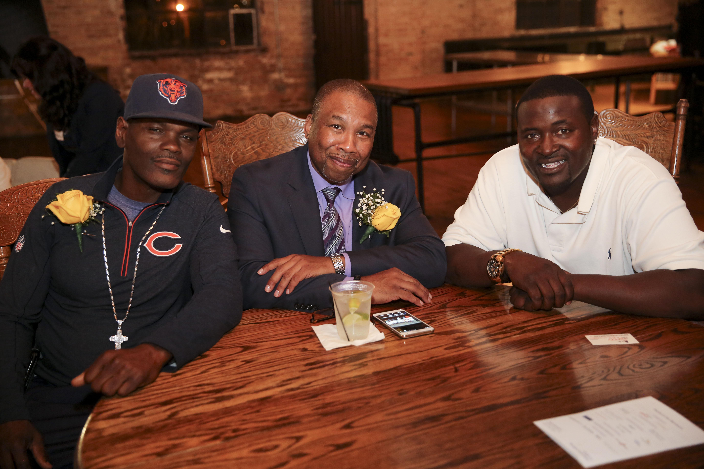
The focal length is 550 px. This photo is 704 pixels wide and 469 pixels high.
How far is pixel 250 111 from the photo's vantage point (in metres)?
10.8

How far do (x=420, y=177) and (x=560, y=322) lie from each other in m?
3.51

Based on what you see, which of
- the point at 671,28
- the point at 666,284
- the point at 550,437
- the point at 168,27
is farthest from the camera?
the point at 671,28

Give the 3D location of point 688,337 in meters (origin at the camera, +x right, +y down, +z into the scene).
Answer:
(0.86, 0.26, 1.40)

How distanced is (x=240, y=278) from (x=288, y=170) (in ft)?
1.71

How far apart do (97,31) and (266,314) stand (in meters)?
9.52

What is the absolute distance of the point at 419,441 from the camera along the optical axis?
3.38 feet

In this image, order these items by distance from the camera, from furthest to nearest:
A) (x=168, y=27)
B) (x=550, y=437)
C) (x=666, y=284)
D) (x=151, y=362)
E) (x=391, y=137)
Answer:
(x=168, y=27) > (x=391, y=137) > (x=666, y=284) > (x=151, y=362) > (x=550, y=437)

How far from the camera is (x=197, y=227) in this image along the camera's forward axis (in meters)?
1.76

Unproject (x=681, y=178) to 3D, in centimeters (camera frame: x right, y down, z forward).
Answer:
(355, -60, 593)

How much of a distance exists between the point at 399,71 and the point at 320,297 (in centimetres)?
1079

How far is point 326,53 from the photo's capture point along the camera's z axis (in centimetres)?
1065

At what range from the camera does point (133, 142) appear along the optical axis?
1.72 m

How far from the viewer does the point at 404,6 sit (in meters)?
11.4

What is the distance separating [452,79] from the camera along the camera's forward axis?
554 cm

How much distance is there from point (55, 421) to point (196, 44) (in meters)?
9.75

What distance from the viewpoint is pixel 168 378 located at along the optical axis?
1290mm

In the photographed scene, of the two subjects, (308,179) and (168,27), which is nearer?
(308,179)

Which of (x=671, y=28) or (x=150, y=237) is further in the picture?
(x=671, y=28)

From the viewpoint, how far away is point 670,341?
1383mm

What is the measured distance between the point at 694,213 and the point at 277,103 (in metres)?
8.08

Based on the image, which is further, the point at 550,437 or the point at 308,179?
the point at 308,179

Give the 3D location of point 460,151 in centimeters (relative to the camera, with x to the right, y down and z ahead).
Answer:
(148, -114, 752)
